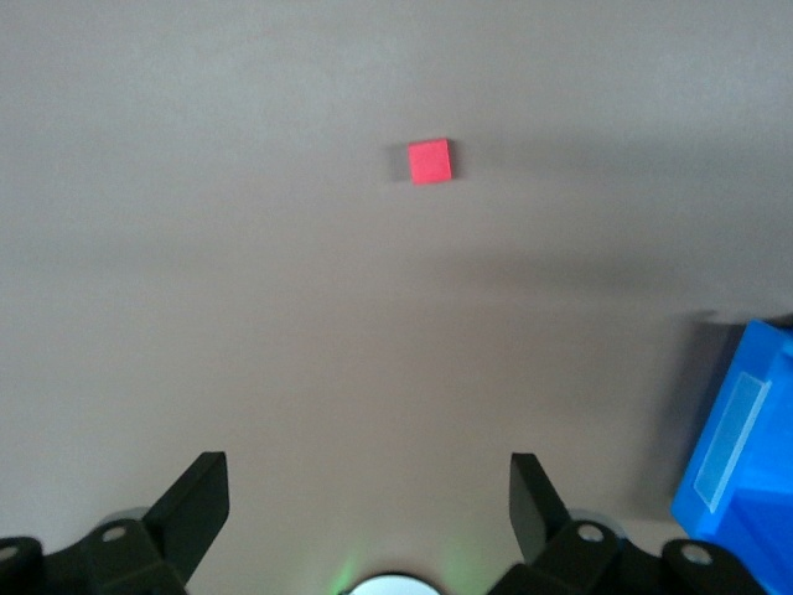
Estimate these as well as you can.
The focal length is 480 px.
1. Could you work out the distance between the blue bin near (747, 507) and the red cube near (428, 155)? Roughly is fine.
In the real scene, the blue bin near (747, 507) and the red cube near (428, 155) are separated by 534 mm, point to point.
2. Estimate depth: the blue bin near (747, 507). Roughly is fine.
In camera coordinates, the blue bin near (747, 507) has a depth of 544 mm.
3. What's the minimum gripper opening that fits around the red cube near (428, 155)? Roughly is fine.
Edge to edge, the red cube near (428, 155) spans 37 mm.
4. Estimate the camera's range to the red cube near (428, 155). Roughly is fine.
From the lens, the red cube near (428, 155) is about 425 mm away.
